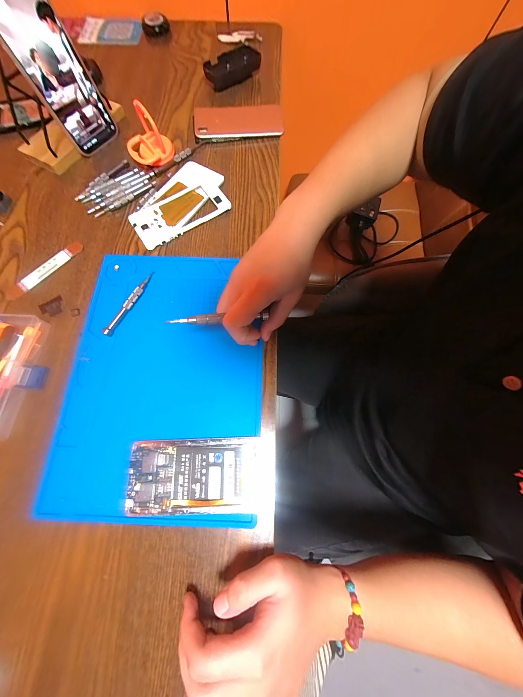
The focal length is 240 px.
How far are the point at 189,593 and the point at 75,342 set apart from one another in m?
0.299

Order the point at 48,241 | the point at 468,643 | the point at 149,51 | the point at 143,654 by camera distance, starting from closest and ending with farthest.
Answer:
the point at 143,654, the point at 468,643, the point at 48,241, the point at 149,51

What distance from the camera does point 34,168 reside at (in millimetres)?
388

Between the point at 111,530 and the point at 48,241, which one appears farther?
the point at 48,241

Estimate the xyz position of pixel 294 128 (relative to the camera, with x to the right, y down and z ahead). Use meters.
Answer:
(0.048, -0.325, 0.348)

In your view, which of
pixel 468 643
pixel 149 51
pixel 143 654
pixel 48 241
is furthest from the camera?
pixel 149 51

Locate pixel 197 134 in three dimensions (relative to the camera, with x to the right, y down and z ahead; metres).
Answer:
(-0.108, -0.363, 0.400)

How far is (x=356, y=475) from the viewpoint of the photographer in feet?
1.481

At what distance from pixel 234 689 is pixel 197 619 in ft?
0.160

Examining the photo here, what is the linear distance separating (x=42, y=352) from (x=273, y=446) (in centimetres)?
30.5

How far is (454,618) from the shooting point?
244 millimetres

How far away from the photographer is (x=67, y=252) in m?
0.338

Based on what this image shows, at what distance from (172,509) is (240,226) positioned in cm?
37.3

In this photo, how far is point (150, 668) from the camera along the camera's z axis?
208mm

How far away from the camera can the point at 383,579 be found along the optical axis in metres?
0.248

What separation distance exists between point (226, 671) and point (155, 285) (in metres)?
0.374

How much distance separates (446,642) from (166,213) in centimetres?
60.9

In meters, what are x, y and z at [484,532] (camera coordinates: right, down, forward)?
(0.197, 0.163, 0.208)

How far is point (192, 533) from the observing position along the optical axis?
0.783 feet

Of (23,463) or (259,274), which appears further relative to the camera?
(23,463)

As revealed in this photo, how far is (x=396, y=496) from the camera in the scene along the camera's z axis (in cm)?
36.1

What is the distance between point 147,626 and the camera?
0.216 metres

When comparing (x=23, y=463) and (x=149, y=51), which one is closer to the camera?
(x=23, y=463)
